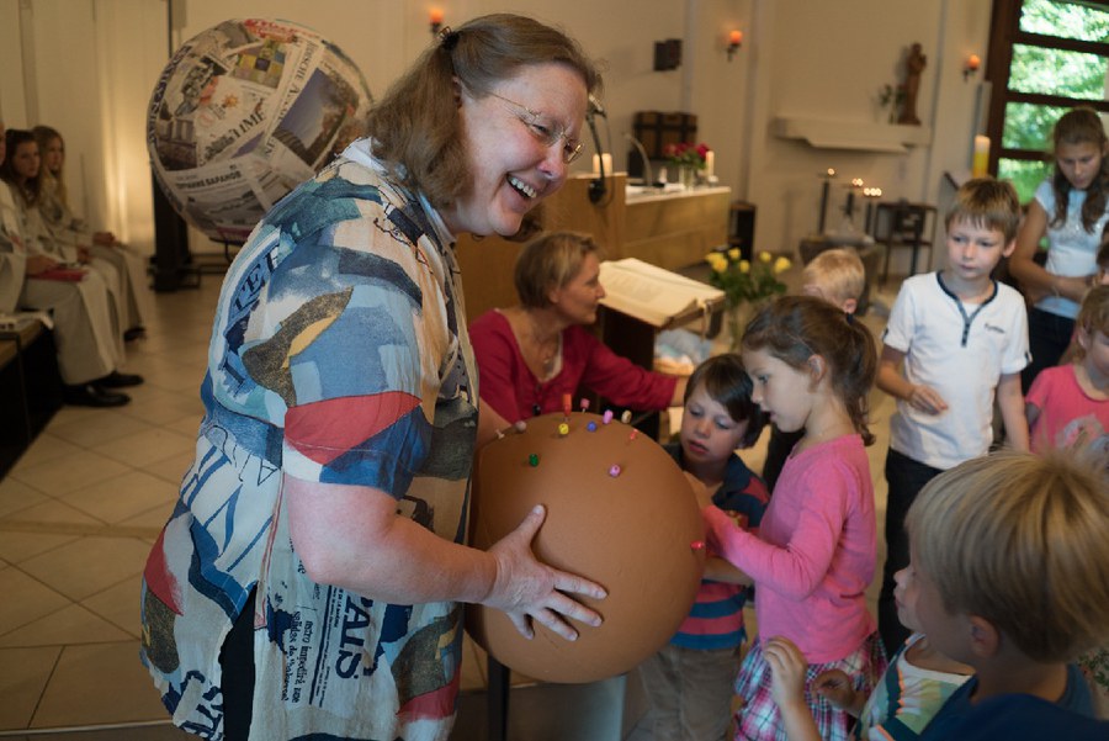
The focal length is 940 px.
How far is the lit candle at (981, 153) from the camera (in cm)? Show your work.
Opposite edges: (982, 134), (979, 177)
Physical span ≈ 28.8 cm
Span in pixels = √((982 - 979)² + (177 - 134)²) = 43 px
Depth = focal length · physical span / span in pixels = 940 · 28.8 / 43 = 629.6 cm
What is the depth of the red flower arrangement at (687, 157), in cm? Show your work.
Opposite edges: (665, 148), (708, 158)
Physical span ≈ 33.7 cm
Span in pixels = √((708 - 665)² + (158 - 148)²) = 44 px
Depth = focal length · physical span / span in pixels = 940 · 33.7 / 44 = 720.0 cm
